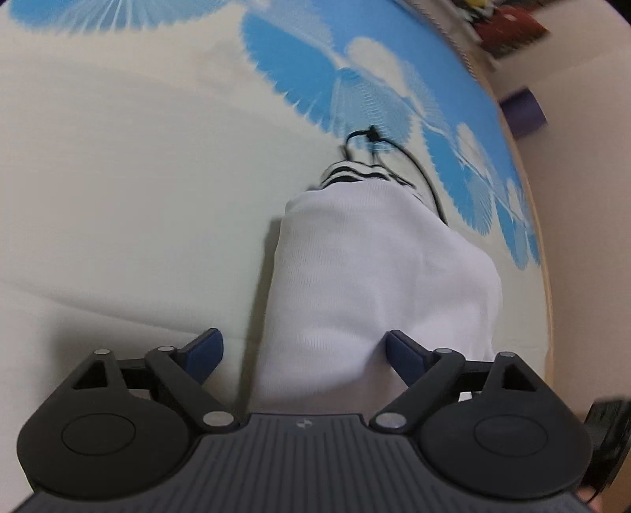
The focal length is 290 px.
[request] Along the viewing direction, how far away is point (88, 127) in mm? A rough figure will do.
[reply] About 129 mm
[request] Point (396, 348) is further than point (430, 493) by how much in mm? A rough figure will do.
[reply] About 91 mm
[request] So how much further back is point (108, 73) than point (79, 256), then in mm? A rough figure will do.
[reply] About 23 mm
